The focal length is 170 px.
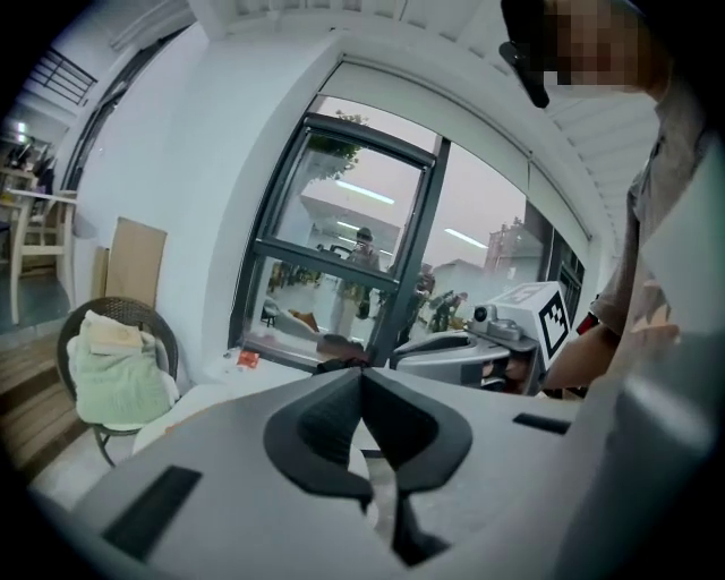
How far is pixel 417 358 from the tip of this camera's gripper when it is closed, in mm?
52

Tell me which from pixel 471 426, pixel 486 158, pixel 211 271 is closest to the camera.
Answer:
pixel 471 426

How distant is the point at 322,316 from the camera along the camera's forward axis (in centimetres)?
118.8

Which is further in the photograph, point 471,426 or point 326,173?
point 326,173

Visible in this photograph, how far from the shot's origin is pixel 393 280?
976 millimetres

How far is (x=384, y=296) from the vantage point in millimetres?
1122

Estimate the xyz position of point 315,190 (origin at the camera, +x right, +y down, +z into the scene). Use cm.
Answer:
(-26.5, -56.3, 91.2)

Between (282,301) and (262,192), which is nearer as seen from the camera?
(262,192)

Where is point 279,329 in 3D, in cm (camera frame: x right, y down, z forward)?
(-61.4, 32.2, 119.9)

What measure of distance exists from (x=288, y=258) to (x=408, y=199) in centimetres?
80.1

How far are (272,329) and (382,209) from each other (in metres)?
1.14

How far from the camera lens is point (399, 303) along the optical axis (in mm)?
960

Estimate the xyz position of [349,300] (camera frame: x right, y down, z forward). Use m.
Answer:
(-0.076, 0.097, 1.158)

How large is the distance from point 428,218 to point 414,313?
62.4 cm

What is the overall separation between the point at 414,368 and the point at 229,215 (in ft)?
2.80

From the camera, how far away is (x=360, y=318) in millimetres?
1189

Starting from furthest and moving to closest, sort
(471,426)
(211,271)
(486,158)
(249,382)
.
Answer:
(486,158), (249,382), (211,271), (471,426)

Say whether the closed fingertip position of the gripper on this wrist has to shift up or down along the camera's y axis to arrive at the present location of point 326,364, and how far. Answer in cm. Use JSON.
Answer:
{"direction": "down", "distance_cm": 36.9}

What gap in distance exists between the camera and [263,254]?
0.88m

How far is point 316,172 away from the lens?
2.944 ft

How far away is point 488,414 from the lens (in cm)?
4.8

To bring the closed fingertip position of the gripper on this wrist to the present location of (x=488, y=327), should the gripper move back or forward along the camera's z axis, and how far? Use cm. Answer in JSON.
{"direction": "forward", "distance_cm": 4.9}

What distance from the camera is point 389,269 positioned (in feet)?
3.30

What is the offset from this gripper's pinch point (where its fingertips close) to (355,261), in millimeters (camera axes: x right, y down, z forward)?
(-40, -201, 868)

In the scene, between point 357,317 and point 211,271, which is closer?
point 211,271

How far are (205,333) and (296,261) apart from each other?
0.59 metres

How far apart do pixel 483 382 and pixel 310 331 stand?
1.21 m
